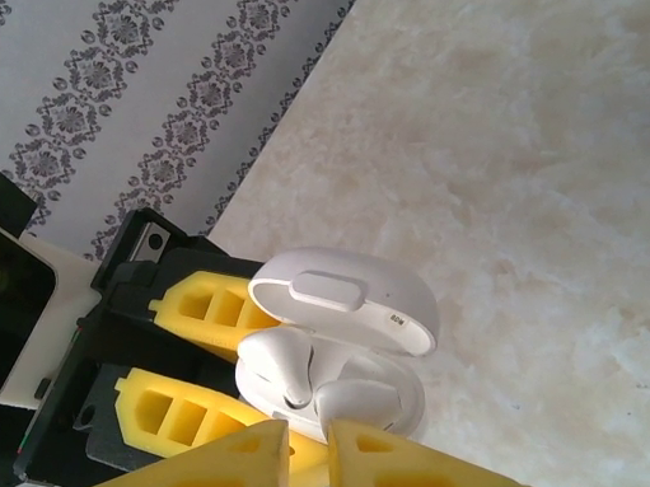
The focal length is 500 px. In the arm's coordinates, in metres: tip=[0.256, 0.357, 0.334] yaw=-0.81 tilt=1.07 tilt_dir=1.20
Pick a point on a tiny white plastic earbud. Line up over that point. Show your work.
Tiny white plastic earbud: pixel (361, 401)
Going straight down, the gripper lands at: (611, 483)
Offset right in the picture ≈ 0.003 m
Offset up in the picture ≈ 0.009 m
Picture right, in the arm's axes = (cos(yaw), sin(yaw)) = (cos(-0.81), sin(-0.81)) = (0.689, -0.724)
Picture up, in the arm's axes = (-sin(yaw), cos(yaw)) = (0.724, 0.689)
Move = offset right × picture right + offset up × picture up = 0.003 × (0.689, -0.724) + 0.009 × (0.724, 0.689) = (0.009, 0.004) m
Goal = tip + move = (0.256, 0.357) + (0.009, 0.004) = (0.265, 0.361) m
Distance to move = √(0.009² + 0.004²) = 0.010 m
Lined up to begin with (within 0.02 m)? 0.010 < 0.02, so yes
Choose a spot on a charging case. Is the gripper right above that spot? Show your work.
Charging case: pixel (366, 313)
Going straight down, the gripper lands at: (611, 483)
Offset right in the picture ≈ 0.010 m (measured parallel to the ground, though from here the point appears left of the landing spot)
Offset up in the picture ≈ 0.025 m
Picture right, in the arm's axes = (cos(yaw), sin(yaw)) = (cos(-0.81), sin(-0.81)) = (0.689, -0.724)
Picture up, in the arm's axes = (-sin(yaw), cos(yaw)) = (0.724, 0.689)
Move = offset right × picture right + offset up × picture up = 0.010 × (0.689, -0.724) + 0.025 × (0.724, 0.689) = (0.025, 0.010) m
Goal = tip + move = (0.256, 0.357) + (0.025, 0.010) = (0.281, 0.367) m
Distance to move = √(0.025² + 0.010²) = 0.027 m
Lined up (within 0.02 m)? 0.027 ≥ 0.02, so no
